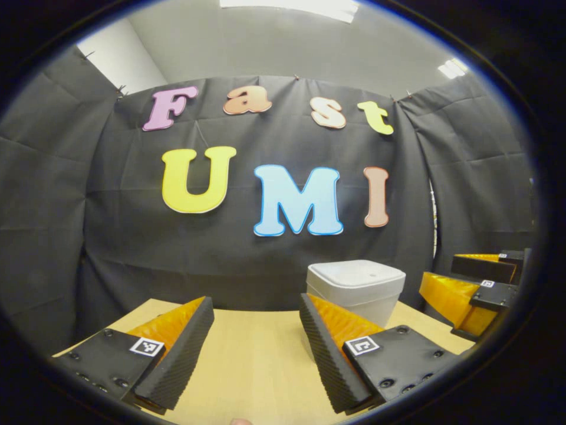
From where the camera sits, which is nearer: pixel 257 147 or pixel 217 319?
pixel 217 319

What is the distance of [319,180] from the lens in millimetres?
808

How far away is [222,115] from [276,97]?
12.22 inches

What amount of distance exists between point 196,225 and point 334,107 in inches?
39.25

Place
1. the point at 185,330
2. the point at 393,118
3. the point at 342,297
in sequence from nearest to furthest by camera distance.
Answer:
1. the point at 185,330
2. the point at 342,297
3. the point at 393,118

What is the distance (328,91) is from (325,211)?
0.843 m

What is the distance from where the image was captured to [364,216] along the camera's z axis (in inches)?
33.39

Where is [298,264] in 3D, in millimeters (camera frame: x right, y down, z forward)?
(69, 246, 773)

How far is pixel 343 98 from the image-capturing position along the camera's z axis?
915 millimetres

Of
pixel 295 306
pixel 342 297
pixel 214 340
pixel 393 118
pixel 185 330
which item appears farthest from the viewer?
pixel 393 118

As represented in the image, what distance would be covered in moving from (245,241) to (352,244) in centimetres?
48.4

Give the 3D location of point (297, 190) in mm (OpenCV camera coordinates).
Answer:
(63, -106, 794)

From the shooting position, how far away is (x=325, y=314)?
0.110 m

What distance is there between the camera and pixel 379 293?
0.350 meters

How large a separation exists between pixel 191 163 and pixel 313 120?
2.107 feet

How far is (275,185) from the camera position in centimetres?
77.7

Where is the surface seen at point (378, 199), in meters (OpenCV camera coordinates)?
(0.475, -0.077, 0.853)

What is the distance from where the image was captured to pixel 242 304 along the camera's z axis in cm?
72.8

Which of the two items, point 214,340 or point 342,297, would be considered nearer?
point 342,297

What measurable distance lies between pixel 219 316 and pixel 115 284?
0.569 m

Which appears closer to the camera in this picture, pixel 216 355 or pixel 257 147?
pixel 216 355

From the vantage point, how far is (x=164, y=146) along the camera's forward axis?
0.712 meters

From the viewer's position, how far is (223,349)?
1.361 ft
